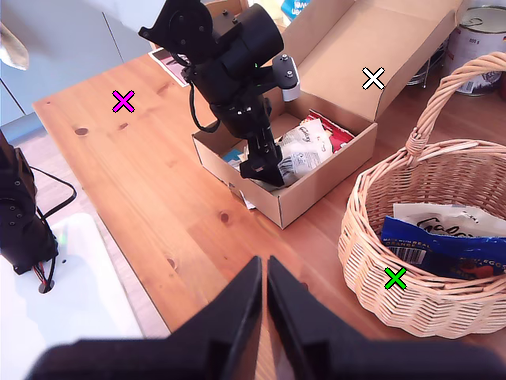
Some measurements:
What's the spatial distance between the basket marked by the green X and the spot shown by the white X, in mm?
Around 363 mm.

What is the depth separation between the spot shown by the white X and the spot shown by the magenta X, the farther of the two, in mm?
Around 220 mm.

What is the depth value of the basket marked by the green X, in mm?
Around 306 mm.

